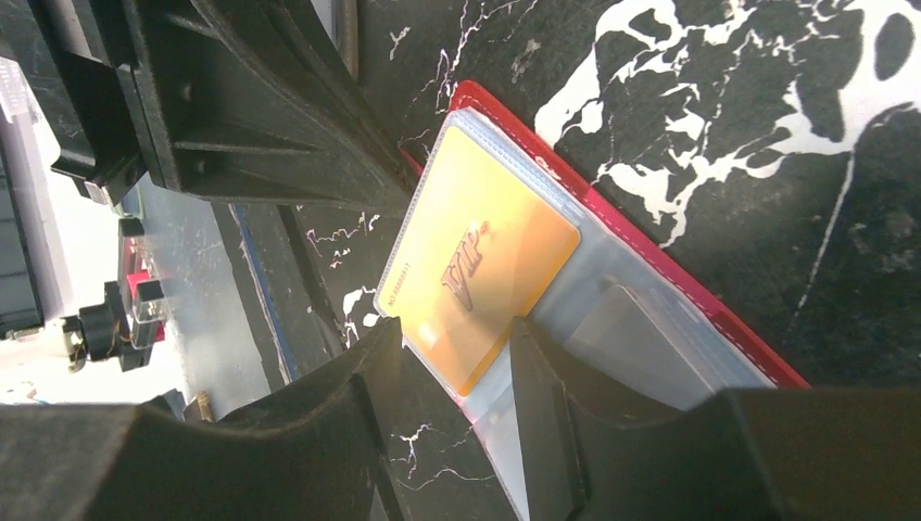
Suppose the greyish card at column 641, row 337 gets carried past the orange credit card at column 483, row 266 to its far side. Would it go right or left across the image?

Left.

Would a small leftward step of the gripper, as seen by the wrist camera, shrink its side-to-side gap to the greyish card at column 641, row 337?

No.

